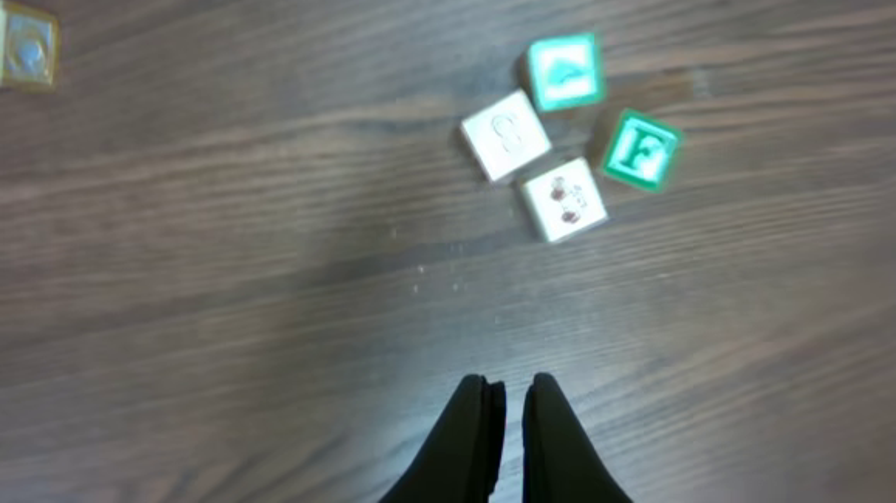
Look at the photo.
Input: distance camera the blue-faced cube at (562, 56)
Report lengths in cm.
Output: 21.5
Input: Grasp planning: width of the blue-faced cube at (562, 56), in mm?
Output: 32
